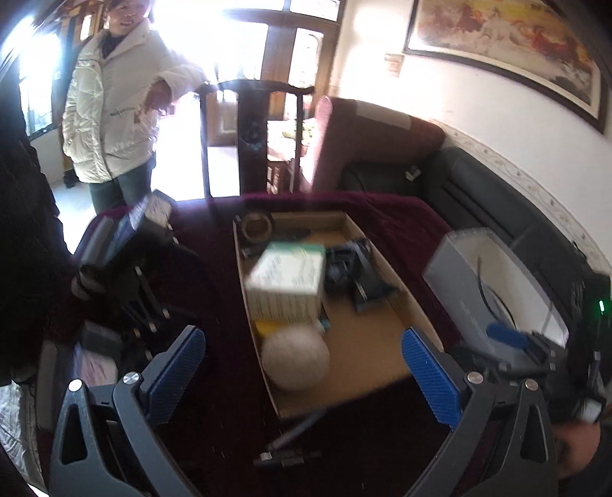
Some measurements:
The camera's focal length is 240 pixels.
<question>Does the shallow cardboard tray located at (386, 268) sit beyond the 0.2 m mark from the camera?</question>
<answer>Yes.</answer>
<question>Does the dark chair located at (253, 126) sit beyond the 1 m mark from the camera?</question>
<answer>No.</answer>
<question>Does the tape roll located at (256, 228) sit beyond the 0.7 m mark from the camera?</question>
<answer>No.</answer>
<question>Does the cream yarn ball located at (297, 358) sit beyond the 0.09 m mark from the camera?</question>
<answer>Yes.</answer>
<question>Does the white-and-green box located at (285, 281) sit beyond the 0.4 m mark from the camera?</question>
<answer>No.</answer>
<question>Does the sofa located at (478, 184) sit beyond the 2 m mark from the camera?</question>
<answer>No.</answer>
